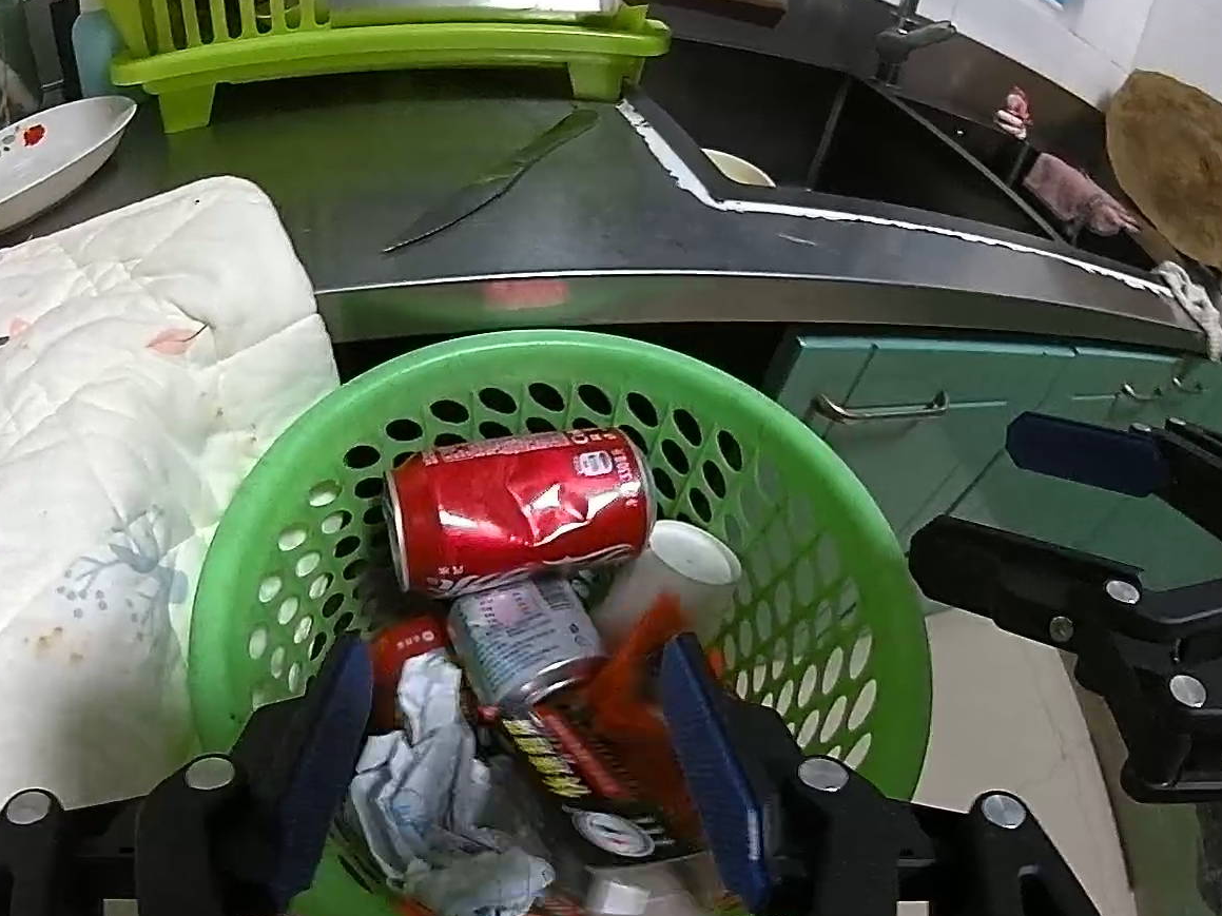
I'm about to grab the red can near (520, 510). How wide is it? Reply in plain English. From the image, the width of the red can near (520, 510) is estimated at 5.9 cm.
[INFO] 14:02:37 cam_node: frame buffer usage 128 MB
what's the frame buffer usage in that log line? Frame buffer usage is 128 MB.
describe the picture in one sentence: Black and blue gripper jaws hang over a green plastic basket of cans, crumpled wrappers and other trash, next to a kitchen counter with a knife on it.
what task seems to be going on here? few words sorting trash from a basket
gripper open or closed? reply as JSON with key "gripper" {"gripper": "open"}
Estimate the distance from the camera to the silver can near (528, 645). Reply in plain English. Along the camera's viewing axis, the silver can near (528, 645) is 28.1 cm out.
